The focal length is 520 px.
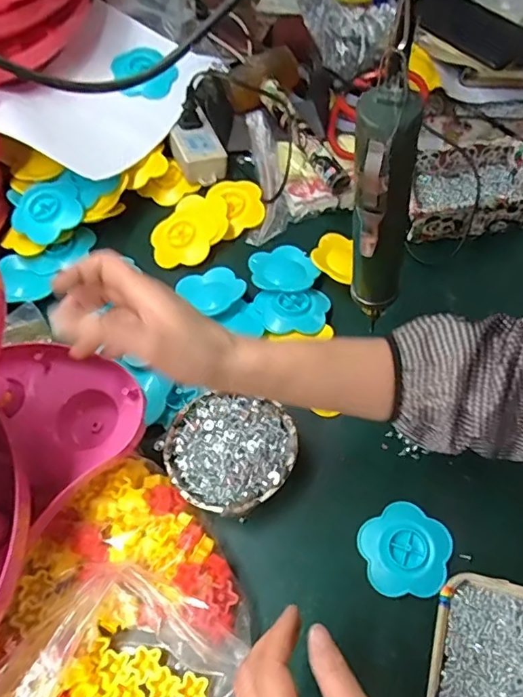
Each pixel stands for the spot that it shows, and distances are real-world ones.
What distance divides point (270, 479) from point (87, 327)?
8.32 inches

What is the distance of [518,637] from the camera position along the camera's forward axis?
0.380 meters

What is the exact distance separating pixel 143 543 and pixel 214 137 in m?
0.491

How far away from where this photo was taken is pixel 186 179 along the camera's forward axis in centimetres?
67.8

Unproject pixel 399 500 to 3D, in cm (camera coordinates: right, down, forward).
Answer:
(12.7, 14.0, 45.7)

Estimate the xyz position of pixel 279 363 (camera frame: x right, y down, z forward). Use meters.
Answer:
(0.013, 0.012, 0.360)

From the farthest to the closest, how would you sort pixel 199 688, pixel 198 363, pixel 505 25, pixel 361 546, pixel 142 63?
pixel 142 63, pixel 505 25, pixel 361 546, pixel 199 688, pixel 198 363

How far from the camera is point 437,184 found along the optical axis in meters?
0.634

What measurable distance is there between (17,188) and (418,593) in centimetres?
62.3

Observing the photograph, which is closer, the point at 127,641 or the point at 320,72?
the point at 127,641

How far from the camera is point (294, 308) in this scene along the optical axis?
0.552 meters

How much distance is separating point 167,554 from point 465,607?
0.249m

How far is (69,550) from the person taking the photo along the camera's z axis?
0.427 metres

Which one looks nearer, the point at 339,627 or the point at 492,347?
the point at 492,347

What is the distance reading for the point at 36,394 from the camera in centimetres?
49.2

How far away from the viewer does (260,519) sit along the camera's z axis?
46.7 cm

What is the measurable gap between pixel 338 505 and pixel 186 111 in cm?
50.6

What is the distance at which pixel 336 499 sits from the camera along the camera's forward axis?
0.470m

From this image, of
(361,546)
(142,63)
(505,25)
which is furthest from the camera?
(142,63)

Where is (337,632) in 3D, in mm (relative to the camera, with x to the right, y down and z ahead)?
(63, 235, 407)

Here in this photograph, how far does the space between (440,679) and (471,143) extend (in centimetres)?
56.5

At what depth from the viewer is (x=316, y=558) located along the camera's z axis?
1.451 feet
